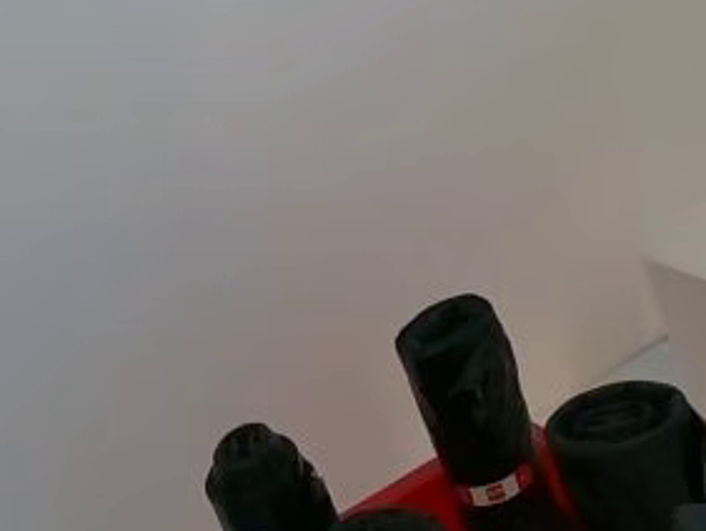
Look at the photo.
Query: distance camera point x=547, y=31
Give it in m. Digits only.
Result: 0.567
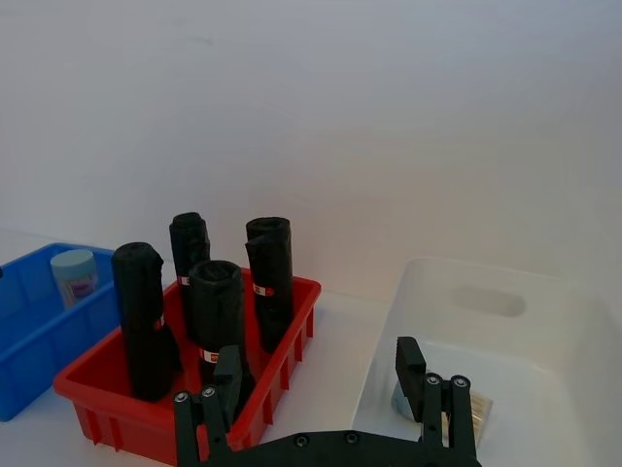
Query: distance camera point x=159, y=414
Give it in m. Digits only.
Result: 0.295
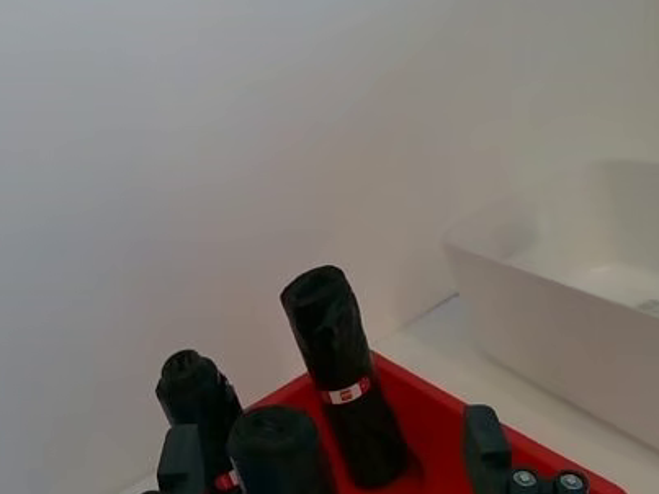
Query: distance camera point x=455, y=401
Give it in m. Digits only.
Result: 0.416
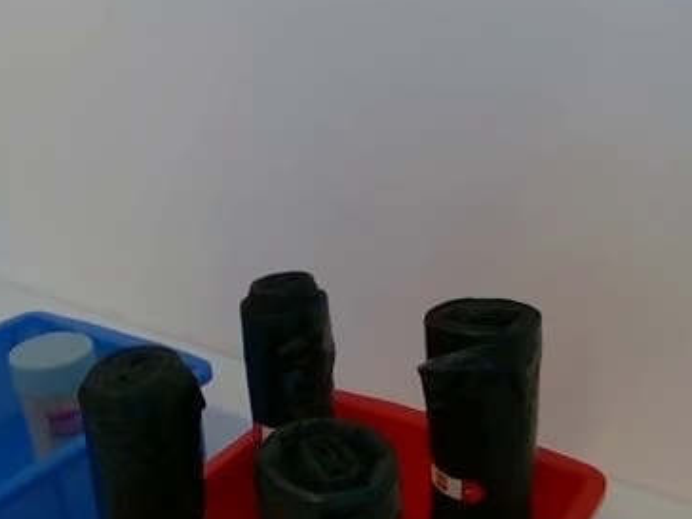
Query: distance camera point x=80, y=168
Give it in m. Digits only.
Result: 0.656
